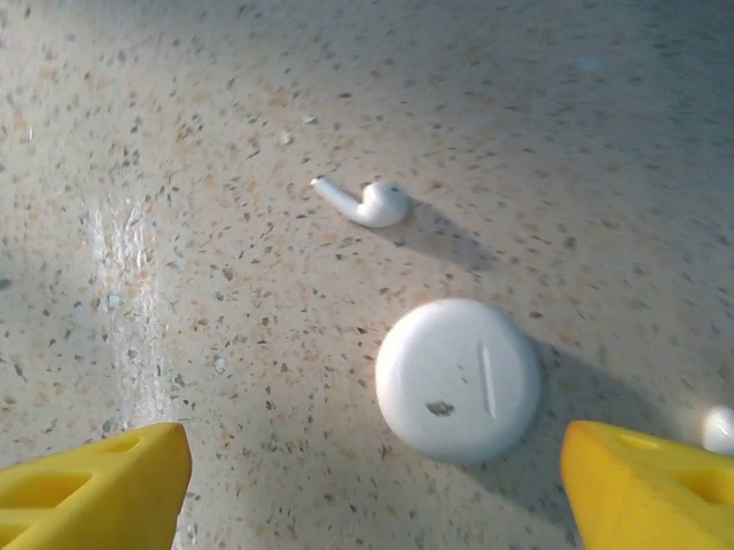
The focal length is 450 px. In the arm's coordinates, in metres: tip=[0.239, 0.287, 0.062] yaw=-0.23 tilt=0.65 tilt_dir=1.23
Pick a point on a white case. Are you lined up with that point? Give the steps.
White case: at (459, 378)
Where the gripper would land if lowered straight down: (360, 417)
Error right in the image ≈ 0.027 m
Error up in the image ≈ 0.012 m
Image right, in the arm's axes = (cos(yaw), sin(yaw)) = (cos(-0.23), sin(-0.23)) = (0.974, -0.228)
Image up, in the arm's axes = (-sin(yaw), cos(yaw)) = (0.228, 0.974)
Move = error right × image right + error up × image up = 0.027 × (0.974, -0.228) + 0.012 × (0.228, 0.974) = (0.029, 0.006) m
Goal = tip + move = (0.239, 0.287) + (0.029, 0.006) = (0.268, 0.293) m
Distance to move = √(0.029² + 0.006²) = 0.030 m
Lined up (within 0.02 m)? 0.030 ≥ 0.02, so no
